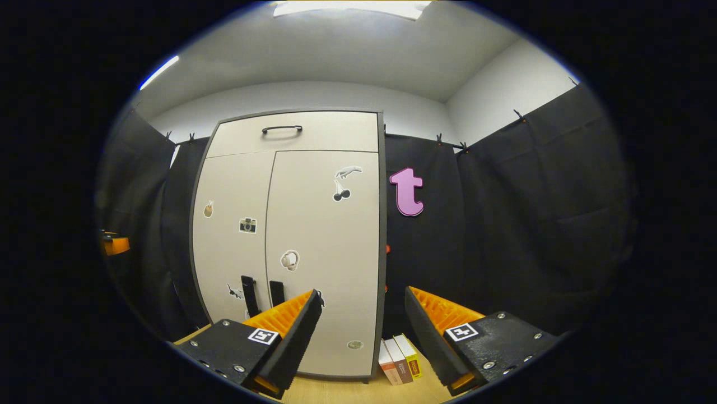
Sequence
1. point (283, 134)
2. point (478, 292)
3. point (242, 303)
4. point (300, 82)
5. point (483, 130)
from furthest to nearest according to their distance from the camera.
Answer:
point (300, 82), point (483, 130), point (478, 292), point (283, 134), point (242, 303)

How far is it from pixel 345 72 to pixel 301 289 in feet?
6.892

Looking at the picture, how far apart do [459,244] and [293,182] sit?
0.866 meters

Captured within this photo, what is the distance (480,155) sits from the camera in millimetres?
810

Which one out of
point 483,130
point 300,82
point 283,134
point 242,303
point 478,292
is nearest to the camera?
point 242,303

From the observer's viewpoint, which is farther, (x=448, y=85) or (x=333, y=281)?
(x=448, y=85)

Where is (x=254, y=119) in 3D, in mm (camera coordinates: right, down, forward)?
(-327, -308, 423)

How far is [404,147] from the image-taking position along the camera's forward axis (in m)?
0.945

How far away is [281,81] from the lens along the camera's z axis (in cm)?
144.4

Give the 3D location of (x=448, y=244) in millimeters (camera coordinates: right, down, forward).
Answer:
(460, 225, 828)

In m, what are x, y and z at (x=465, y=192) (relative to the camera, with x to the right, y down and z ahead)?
(0.616, -0.095, 0.913)

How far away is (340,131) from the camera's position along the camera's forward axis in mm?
429

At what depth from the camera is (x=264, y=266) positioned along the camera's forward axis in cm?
34.1

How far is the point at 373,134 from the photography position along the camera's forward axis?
434 millimetres

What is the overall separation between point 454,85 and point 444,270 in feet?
6.723

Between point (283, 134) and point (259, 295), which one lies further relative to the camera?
point (283, 134)

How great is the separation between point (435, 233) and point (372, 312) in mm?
617

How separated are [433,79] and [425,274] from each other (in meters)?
2.052

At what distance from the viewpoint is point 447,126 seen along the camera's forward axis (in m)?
1.569

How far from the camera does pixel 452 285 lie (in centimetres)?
77.8

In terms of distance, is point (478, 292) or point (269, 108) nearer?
point (478, 292)

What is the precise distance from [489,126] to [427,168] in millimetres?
903

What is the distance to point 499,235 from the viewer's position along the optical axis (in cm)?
65.4
